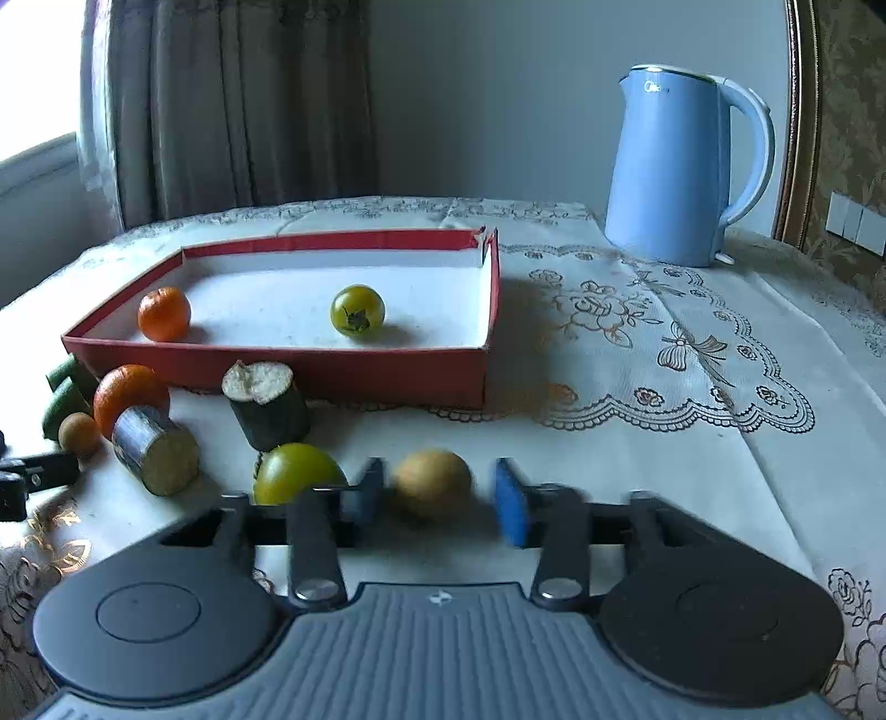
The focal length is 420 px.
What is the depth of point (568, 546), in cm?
7.0
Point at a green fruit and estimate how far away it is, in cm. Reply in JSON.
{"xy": [290, 468], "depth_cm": 13.4}
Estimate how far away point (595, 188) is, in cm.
98.5
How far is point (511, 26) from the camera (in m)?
0.833
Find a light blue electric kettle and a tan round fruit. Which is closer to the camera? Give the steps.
Light blue electric kettle: at (669, 211), depth ≈ 37.7 cm
Tan round fruit: at (432, 483), depth ≈ 12.4 cm
Depths: 12.4 < 37.7
Closer: tan round fruit
